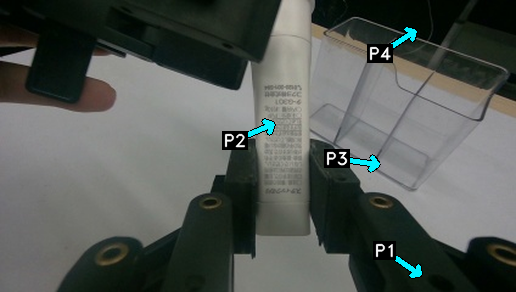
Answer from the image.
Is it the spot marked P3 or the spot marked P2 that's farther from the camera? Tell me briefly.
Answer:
The spot marked P3 is farther.
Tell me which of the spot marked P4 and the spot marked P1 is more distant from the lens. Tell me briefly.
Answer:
Looks like the spot marked P4.
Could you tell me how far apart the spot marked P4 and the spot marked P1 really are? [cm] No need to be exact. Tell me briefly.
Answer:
Estimated: 179 centimeters.
